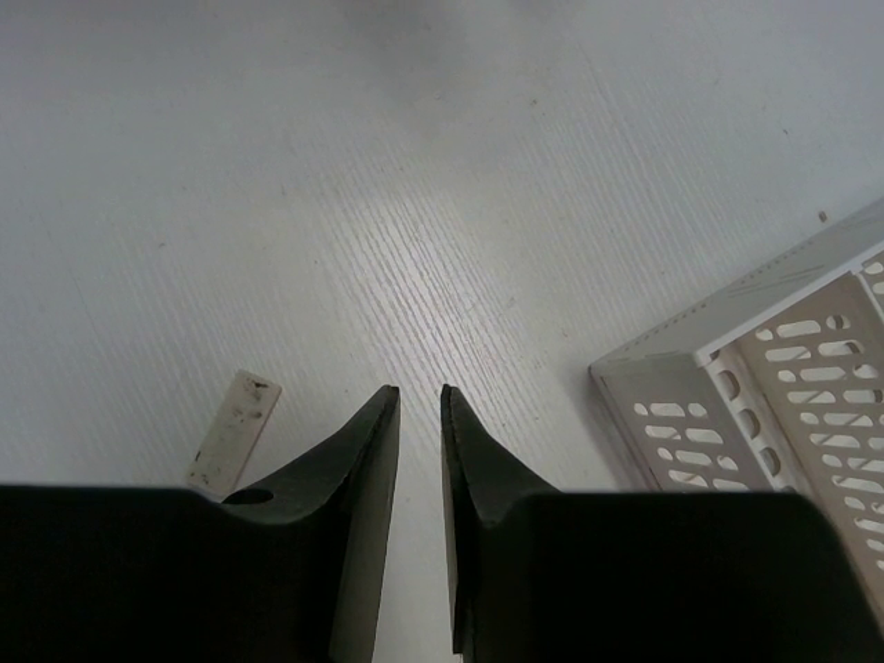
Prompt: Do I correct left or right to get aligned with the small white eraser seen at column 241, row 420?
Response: left

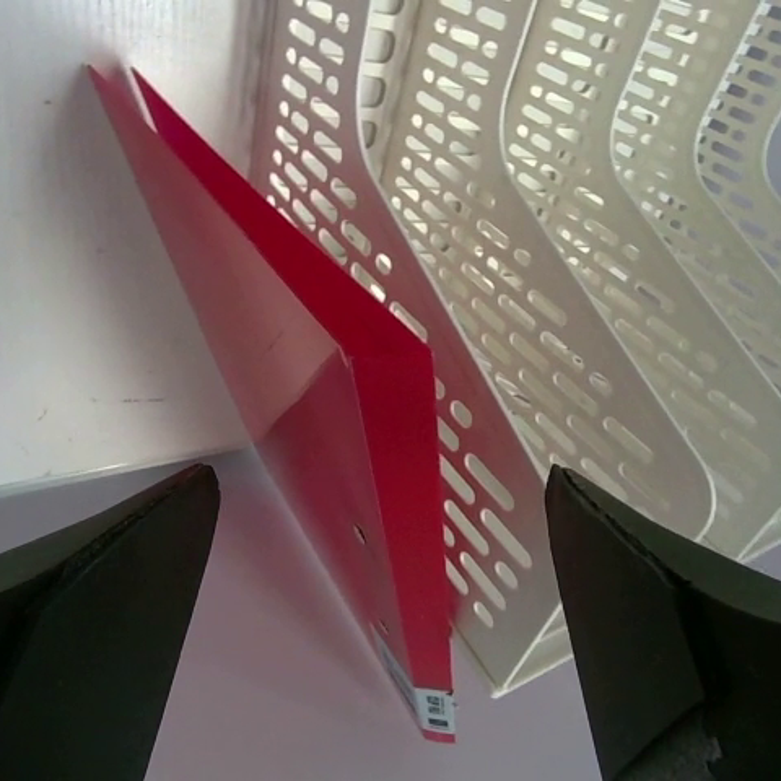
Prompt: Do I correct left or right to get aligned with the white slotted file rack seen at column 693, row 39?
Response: right

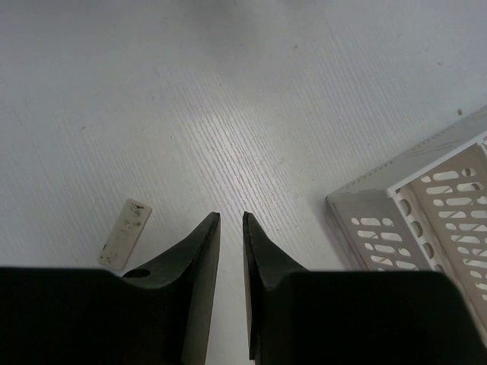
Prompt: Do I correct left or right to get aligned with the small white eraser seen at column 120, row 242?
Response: left

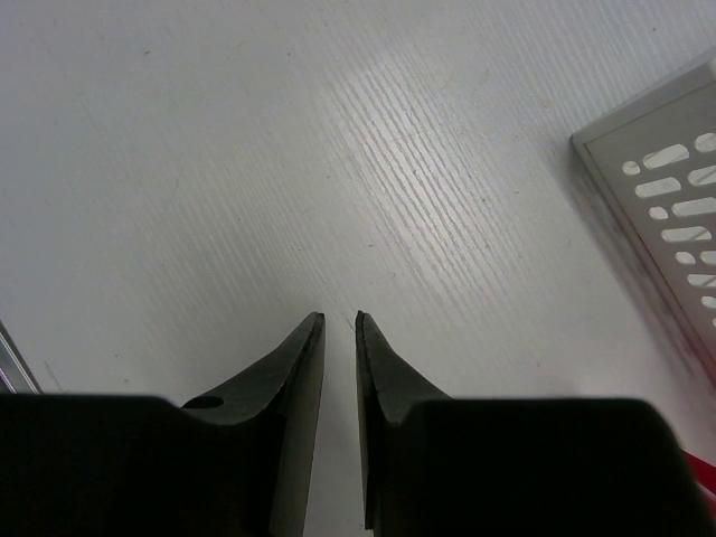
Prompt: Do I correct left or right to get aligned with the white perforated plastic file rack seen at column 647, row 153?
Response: right

